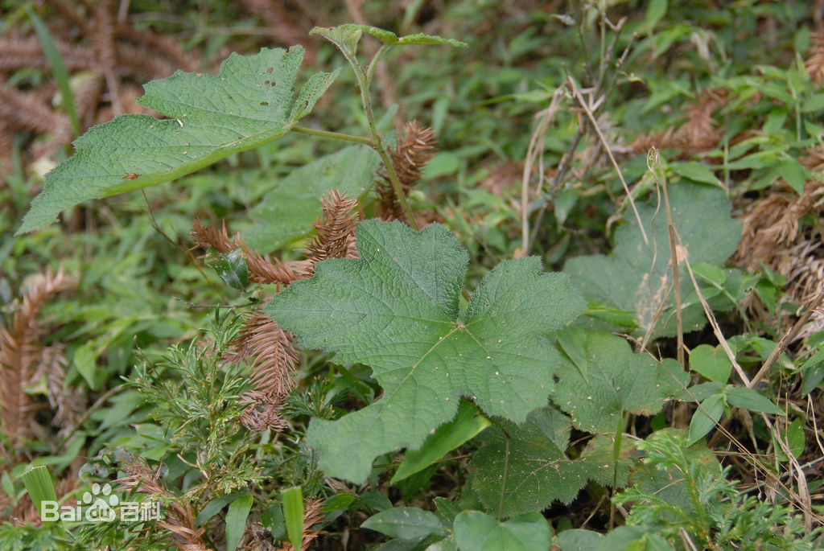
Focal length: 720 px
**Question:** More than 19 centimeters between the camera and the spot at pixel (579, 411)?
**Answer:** yes

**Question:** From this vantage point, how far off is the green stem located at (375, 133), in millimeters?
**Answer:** around 292 millimeters

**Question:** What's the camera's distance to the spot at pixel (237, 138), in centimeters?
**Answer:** around 28.5 centimeters

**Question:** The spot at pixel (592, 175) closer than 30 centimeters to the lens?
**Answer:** no

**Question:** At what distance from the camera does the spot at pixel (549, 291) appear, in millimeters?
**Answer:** around 276 millimeters

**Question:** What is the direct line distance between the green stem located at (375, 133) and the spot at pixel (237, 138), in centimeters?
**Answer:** around 5.5 centimeters

